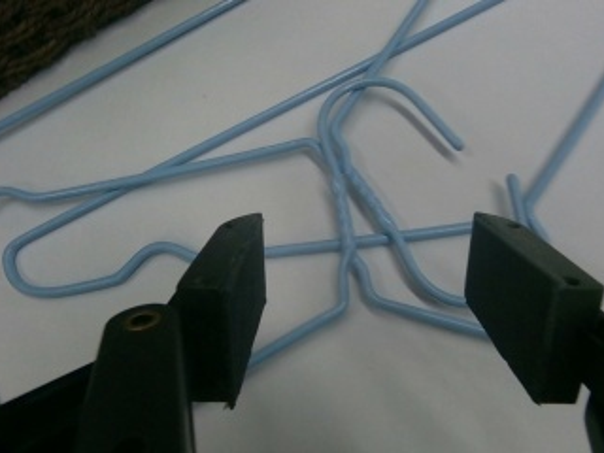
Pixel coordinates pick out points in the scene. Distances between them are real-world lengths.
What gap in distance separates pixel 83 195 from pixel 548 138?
0.698ft

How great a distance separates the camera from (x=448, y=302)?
0.16 m

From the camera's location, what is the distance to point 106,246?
186mm

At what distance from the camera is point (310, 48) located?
0.677 ft

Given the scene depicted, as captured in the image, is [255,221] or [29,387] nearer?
[255,221]

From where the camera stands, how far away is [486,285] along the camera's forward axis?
9.1 cm

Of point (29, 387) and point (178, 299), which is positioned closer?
point (178, 299)

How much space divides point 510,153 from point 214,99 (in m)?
0.14

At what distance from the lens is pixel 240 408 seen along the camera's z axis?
15.8cm

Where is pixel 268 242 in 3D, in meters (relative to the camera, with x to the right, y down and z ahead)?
(-0.014, 0.007, 0.177)

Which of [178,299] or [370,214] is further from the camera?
[370,214]

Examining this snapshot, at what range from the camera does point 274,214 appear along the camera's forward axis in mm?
181

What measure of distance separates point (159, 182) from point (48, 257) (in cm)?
5.8

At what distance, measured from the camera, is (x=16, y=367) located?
0.573 feet

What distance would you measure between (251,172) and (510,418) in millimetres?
143

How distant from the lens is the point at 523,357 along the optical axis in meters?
0.08

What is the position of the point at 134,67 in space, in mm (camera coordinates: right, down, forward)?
(-85, -82, 216)
